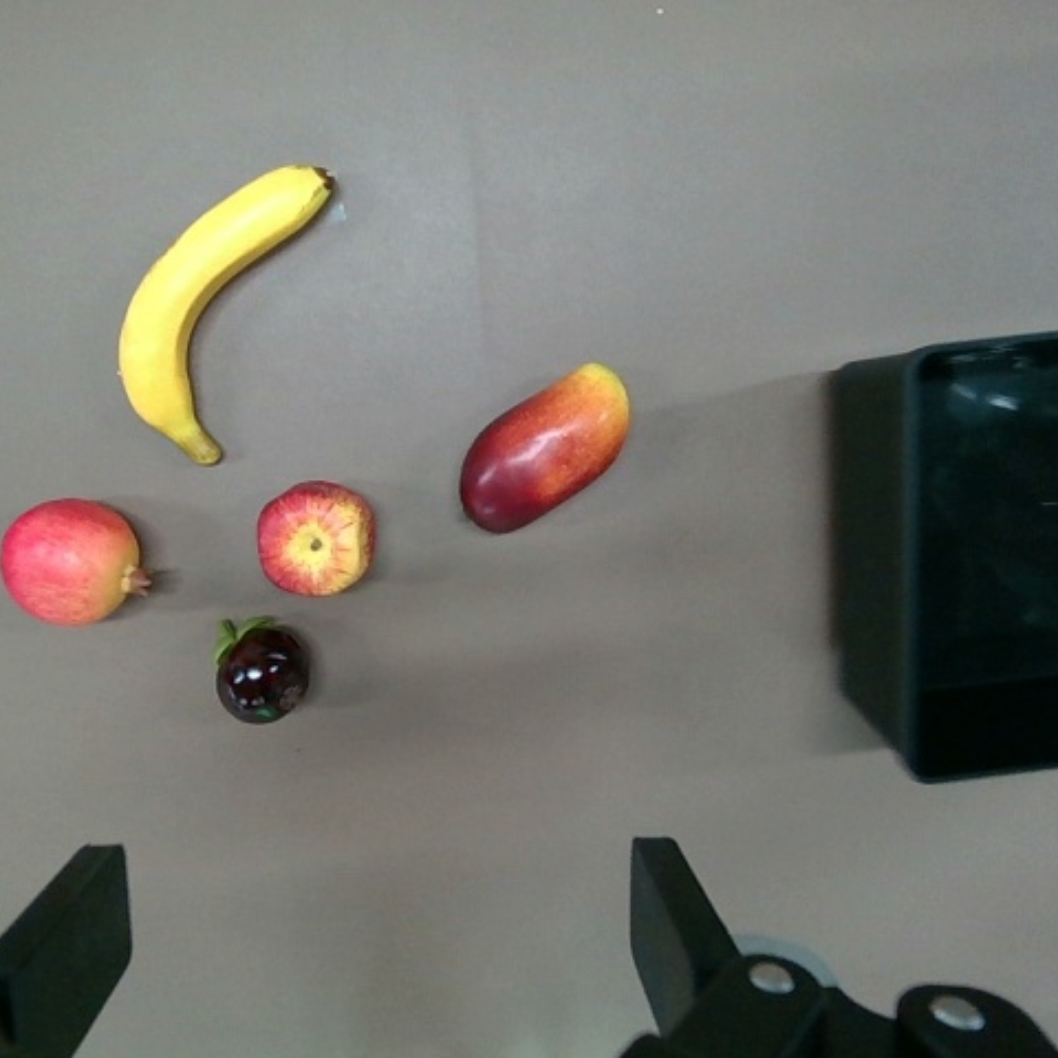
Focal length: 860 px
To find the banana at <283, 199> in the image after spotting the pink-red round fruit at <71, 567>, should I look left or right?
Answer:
right
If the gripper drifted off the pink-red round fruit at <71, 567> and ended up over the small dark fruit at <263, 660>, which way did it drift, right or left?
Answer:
right
